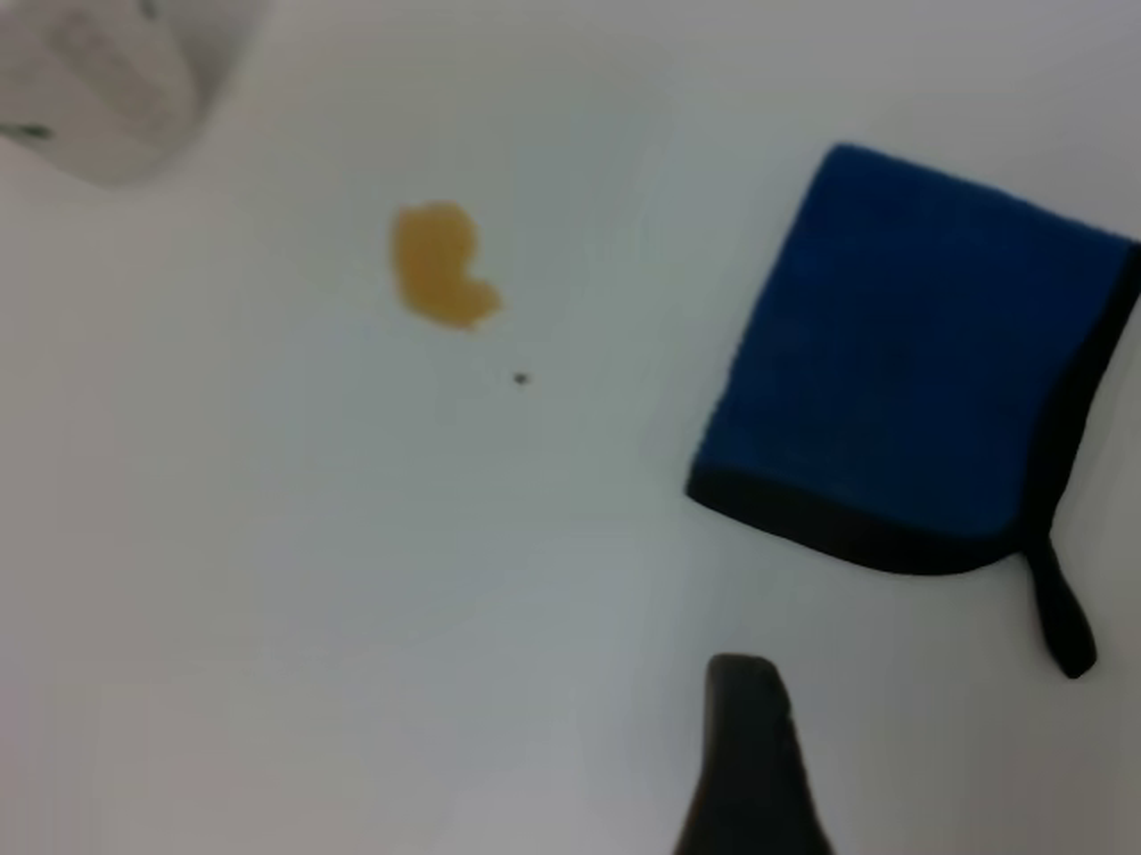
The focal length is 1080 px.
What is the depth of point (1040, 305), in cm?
34.7
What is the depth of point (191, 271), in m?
0.394
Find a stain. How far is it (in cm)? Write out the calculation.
Position in the image: (434, 236)
Edge pixels: (398, 282), (472, 257)
Span in pixels = √((472 − 398)² + (282 − 257)²) = 78 px
Actual span ≈ 2.8 cm
Distance = focal length × actual span / span in pixels = 1080 × 2.8 / 78 = 38.8 cm
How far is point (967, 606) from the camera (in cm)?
33.8
